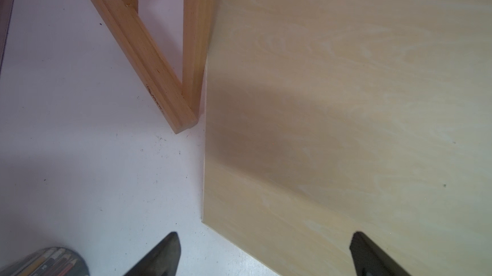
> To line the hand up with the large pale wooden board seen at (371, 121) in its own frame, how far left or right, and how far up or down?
It's 6.7 centimeters right and 4.1 centimeters up in the gripper's frame.
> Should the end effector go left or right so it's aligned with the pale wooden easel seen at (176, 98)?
Hmm, left.
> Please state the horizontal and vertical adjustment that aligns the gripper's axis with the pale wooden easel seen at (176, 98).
The alignment correction needed for the pale wooden easel seen at (176, 98) in gripper coordinates is 9.6 centimeters left and 2.9 centimeters up.
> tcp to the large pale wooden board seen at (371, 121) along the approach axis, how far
4.9 centimeters forward.
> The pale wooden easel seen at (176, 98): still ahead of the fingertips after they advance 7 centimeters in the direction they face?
Yes
